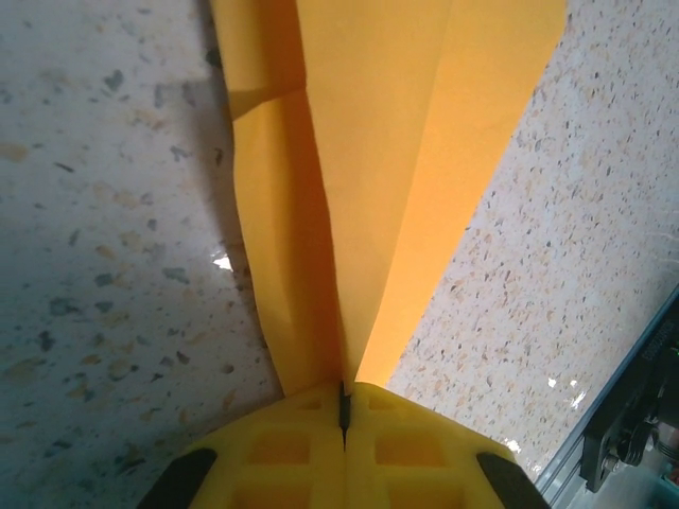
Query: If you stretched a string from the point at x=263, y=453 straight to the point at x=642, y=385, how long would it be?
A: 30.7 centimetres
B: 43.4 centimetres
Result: A
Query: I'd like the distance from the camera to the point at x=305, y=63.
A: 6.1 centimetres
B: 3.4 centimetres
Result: A
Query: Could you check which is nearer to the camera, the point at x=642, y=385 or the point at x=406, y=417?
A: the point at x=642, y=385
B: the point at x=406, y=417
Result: B
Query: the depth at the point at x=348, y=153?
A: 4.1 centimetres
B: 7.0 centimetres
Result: B
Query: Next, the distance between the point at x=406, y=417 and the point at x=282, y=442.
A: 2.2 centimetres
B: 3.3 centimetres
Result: A
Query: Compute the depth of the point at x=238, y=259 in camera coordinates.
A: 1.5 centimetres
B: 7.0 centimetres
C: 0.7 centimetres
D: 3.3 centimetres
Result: B
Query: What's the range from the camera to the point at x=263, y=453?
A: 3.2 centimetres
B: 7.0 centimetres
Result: B
